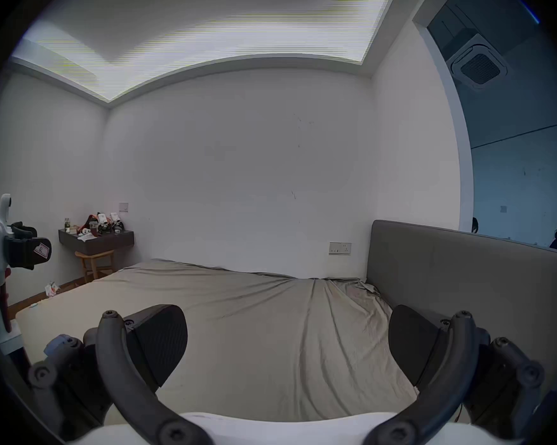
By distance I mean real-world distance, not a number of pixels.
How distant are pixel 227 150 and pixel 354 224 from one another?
1191 mm

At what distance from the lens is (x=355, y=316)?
2.683ft

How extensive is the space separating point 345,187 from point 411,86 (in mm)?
905

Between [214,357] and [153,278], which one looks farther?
[153,278]

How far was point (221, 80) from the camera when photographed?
1.329 m

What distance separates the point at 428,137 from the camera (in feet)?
2.163

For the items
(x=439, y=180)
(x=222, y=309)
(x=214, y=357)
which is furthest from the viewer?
(x=222, y=309)

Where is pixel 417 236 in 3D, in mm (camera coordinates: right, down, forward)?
(674, 70, 709)

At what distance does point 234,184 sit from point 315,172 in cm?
64.3

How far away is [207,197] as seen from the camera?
142.5 centimetres

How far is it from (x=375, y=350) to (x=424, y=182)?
33.80 inches

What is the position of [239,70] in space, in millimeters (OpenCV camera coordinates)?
(-389, -1457, 1307)

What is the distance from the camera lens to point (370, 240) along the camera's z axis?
1.339 metres

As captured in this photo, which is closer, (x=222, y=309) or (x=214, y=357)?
(x=214, y=357)

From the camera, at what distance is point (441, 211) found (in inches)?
24.01

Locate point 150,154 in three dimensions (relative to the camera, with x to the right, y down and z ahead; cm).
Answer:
(-128.4, -67.3, 144.0)

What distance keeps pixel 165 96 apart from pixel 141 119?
0.372 metres

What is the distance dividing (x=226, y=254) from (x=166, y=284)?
1.806 ft

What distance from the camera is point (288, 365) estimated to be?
511mm

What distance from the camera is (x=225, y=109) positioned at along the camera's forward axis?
1352 mm

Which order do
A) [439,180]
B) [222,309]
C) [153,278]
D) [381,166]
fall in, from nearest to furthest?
[439,180] → [222,309] → [153,278] → [381,166]

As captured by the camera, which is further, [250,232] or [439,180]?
[250,232]

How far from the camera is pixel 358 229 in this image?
1.346m
